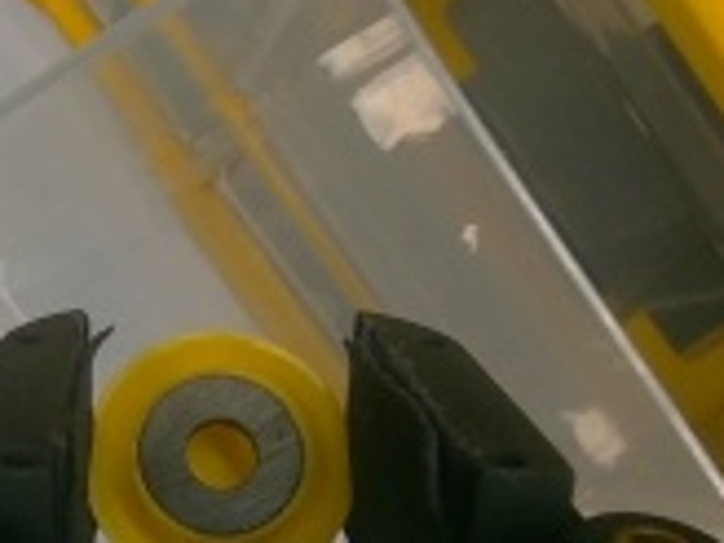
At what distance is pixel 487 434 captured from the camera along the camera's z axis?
79 millimetres

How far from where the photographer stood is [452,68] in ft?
0.718

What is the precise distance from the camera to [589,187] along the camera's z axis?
0.734ft

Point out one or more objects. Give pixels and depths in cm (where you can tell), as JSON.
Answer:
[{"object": "small yellow wheel", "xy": [222, 461], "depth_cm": 8.6}, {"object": "open clear drawer", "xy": [448, 196]}]

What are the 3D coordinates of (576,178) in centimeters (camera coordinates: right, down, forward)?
(4.4, -1.9, 22.3)

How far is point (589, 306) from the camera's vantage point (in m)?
0.135

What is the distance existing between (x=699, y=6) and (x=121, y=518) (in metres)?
0.094

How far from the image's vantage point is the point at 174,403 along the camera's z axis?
0.085 meters

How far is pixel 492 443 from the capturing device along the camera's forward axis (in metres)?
0.078

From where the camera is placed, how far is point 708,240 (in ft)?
0.754

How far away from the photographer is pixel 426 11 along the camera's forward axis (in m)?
0.219

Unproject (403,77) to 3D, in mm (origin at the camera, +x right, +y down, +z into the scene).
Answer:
(5, -26, 137)
